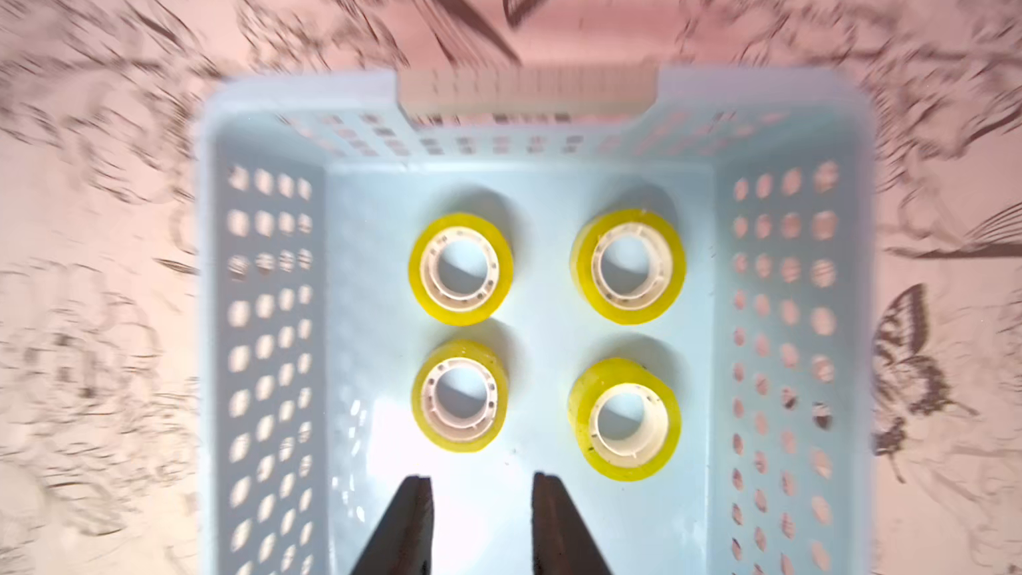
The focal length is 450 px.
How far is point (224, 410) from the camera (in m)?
0.16
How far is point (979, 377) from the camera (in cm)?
21.3
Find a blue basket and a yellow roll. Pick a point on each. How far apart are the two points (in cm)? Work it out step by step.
Blue basket: at (734, 543), depth ≈ 20.0 cm
Yellow roll: at (628, 460), depth ≈ 20.7 cm
Offset across the image ≈ 5.6 cm
Depth offset = 20.7 - 20.0 = 0.7 cm
Distance = √(offset across the image² + depth offset²) = √(5.6² + 0.7²) = 5.6 cm
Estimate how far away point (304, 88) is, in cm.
14.0
